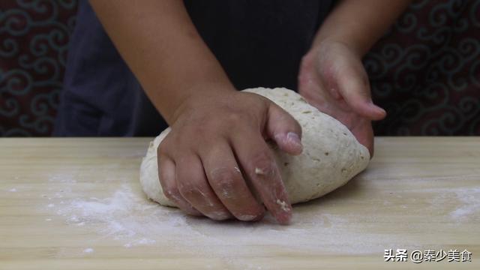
whether the surface at column 18, row 211 is farther from the viewer than the surface at column 88, row 57
No
Is the dough ball at column 295, row 171 nearer than 1.5 m to the camera or not?
Yes
I'd like the distance from the camera to the surface at column 322, row 2.
1.263 m
Depth reading at the surface at column 329, row 192?
1.007 m
Can you measure the surface at column 322, row 2 to the dough ball at column 295, row 171?
0.357 m
